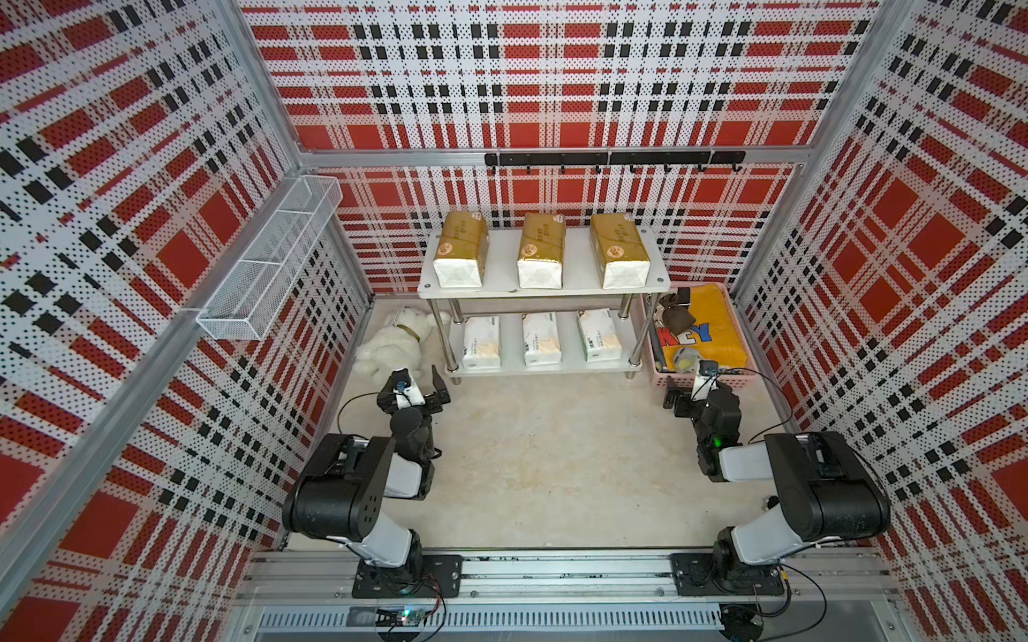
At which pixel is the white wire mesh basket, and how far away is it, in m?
(265, 271), 0.757 m
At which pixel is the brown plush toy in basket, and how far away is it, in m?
(677, 319), 1.044 m
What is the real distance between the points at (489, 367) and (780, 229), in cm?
85.5
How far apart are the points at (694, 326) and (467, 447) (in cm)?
67.1
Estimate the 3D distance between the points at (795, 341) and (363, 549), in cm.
106.3
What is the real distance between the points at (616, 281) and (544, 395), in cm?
40.6
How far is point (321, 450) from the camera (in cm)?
51.3
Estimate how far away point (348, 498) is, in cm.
45.8
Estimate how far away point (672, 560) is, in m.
0.769
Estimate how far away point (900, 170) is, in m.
0.722
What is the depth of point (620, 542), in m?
0.793
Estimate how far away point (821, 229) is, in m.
0.924
